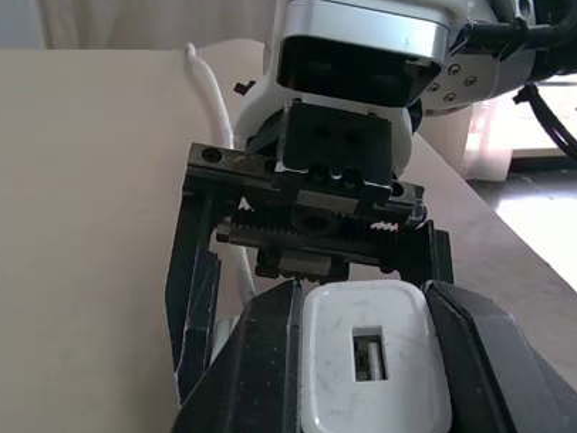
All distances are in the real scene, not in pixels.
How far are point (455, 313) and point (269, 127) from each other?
12.2 cm

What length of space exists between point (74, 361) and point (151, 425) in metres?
0.05

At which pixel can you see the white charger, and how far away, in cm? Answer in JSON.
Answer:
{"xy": [371, 413], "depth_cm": 7.4}

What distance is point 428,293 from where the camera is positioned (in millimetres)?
95

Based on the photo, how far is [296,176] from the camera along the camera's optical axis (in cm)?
16.7

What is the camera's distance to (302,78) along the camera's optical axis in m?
0.16

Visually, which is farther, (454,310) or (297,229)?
(297,229)

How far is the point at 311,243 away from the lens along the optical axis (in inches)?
7.58

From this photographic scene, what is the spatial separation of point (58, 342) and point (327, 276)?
107 mm

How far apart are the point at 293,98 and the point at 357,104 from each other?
0.81 inches

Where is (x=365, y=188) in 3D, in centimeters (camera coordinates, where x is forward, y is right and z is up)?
(16.8, 2.3, 0.8)

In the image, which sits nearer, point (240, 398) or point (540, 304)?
point (240, 398)

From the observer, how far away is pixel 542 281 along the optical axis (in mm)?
254

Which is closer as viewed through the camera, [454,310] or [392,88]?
[454,310]

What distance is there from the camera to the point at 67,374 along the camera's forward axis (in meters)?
0.20

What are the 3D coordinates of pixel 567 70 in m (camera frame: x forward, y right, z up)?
(0.262, 0.131, 0.069)

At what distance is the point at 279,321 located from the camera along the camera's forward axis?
8.3 centimetres

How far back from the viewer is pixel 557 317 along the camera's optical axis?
0.23 metres
